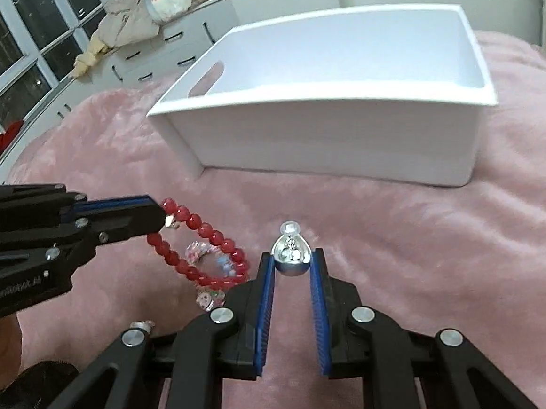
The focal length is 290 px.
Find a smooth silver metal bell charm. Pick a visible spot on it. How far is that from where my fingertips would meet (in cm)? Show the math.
Where the fingertips would meet: at (295, 264), depth ≈ 12.9 cm
Smooth silver metal bell charm: at (291, 256), depth ≈ 12.7 cm
Forward = object depth - fingertip depth = 12.7 - 12.9 = -0.2 cm
Right of the fingertips ≈ -0.2 cm
Down from the fingertips ≈ -0.4 cm
Distance = √(forward² + right² + down²) = √((-0.2)² + (-0.2)² + (-0.4)²) = 0.5 cm
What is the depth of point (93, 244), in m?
0.112
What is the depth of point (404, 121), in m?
0.175
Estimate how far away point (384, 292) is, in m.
0.176
